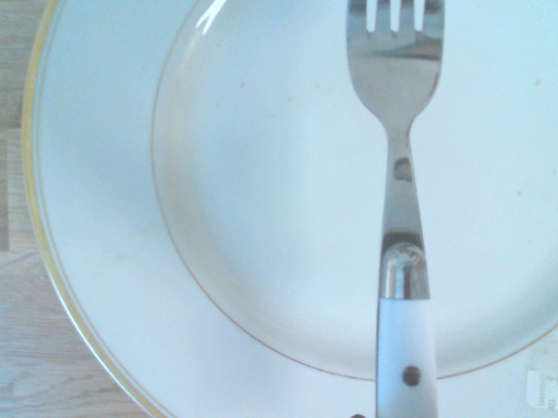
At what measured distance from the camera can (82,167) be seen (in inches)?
7.44

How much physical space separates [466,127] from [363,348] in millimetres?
86

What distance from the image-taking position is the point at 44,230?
0.633 ft

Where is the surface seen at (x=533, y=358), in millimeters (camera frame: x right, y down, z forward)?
(89, 55, 189)

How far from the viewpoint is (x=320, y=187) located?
0.187 m

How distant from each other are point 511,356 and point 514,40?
109mm

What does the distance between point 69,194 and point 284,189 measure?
0.252ft

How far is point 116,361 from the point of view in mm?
196

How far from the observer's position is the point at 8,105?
191 mm

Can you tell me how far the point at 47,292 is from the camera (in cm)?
19.9

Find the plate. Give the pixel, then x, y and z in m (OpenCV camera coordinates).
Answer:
[105, 261], at (-0.063, 0.021, 0.192)

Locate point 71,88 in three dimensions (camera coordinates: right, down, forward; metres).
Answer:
(-0.073, -0.040, 0.186)

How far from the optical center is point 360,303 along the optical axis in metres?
0.191

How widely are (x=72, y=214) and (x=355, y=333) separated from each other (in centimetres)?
11.0

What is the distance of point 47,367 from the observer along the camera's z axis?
20.2 cm
